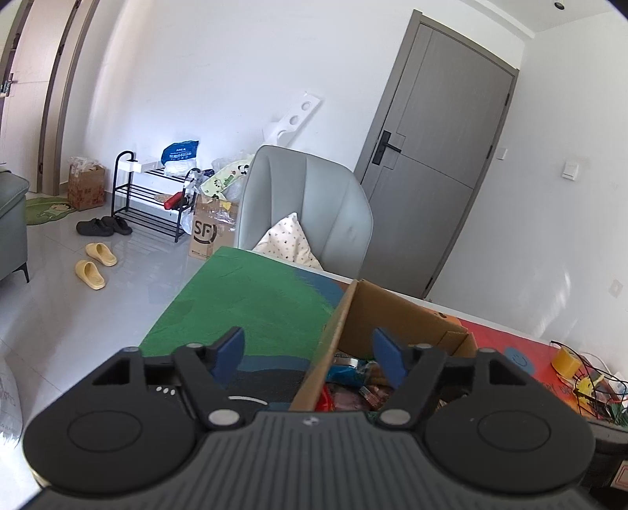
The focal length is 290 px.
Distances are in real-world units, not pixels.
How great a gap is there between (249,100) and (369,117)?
2.474ft

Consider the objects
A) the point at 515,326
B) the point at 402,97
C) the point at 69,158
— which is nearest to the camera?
the point at 515,326

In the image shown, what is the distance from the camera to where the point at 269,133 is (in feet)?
5.295

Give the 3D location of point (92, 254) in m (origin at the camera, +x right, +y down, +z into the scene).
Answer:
(-1.246, -0.050, 1.342)

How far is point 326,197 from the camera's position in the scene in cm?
91.1

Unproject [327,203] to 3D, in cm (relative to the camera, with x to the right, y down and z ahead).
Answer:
(5.7, -18.9, 91.7)

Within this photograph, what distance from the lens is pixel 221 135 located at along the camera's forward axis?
1.715 metres

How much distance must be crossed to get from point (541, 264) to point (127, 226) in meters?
2.417

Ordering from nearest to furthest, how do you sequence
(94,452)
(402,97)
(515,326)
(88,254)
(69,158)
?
(94,452)
(515,326)
(88,254)
(402,97)
(69,158)

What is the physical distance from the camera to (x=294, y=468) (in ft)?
0.145

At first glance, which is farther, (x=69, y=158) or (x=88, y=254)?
(x=69, y=158)

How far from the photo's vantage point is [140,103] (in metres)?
1.619

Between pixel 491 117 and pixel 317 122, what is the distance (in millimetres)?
1201

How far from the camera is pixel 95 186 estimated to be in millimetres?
1751

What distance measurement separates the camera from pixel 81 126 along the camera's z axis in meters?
1.641

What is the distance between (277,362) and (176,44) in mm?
2164

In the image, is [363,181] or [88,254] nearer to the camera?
[88,254]

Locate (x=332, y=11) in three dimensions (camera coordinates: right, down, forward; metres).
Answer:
(0.142, -1.579, 1.329)

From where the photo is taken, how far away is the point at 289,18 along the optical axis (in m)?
1.365

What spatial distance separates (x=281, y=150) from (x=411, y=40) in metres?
1.404

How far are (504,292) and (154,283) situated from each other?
182.7cm

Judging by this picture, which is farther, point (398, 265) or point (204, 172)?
point (398, 265)

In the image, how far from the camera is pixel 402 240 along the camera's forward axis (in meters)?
1.935
